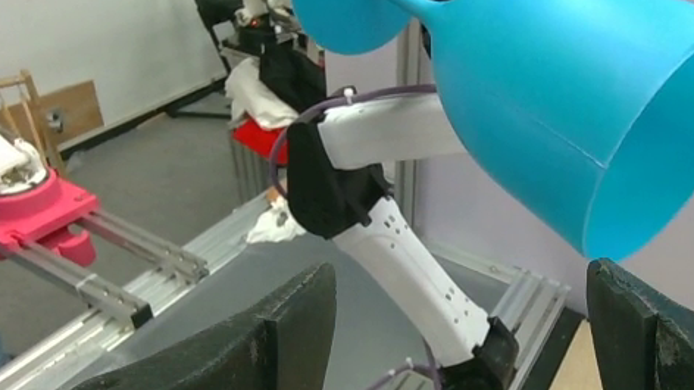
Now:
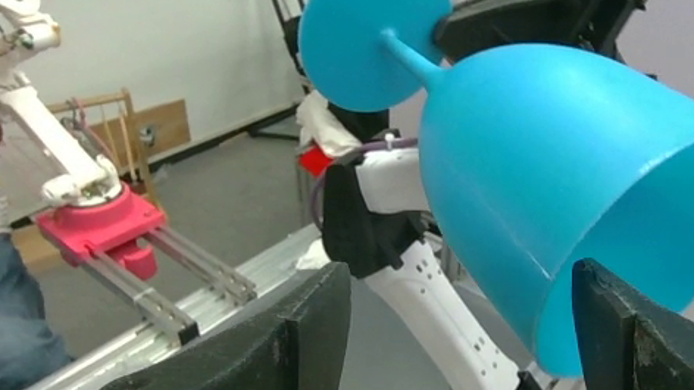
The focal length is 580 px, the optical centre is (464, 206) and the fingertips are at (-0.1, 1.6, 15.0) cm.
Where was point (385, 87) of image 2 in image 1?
[372, 30]
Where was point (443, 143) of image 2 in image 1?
[465, 71]
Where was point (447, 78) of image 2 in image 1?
[451, 10]
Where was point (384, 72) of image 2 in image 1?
[371, 15]
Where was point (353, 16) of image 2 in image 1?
out of view
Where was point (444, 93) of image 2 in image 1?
[453, 24]
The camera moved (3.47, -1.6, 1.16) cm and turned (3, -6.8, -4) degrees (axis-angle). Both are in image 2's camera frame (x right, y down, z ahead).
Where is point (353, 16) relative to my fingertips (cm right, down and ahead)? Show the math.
In image 1: out of view, so can't triangulate
Depth by eye ≈ 23.9 cm
Right of the camera = (x - centre x) * depth / focal length = (353 - 464) * 23.9 / 580 = -4.6 cm
Down from the camera = (y - centre y) * depth / focal length = (16 - 206) * 23.9 / 580 = -7.8 cm
From the fingertips = (right, down, depth) - fingertips = (-4.6, -7.8, 23.9) - (-0.1, 1.6, 15.0) = (-4.5, -9.4, 8.9) cm
Is that point where the fingertips would close? no
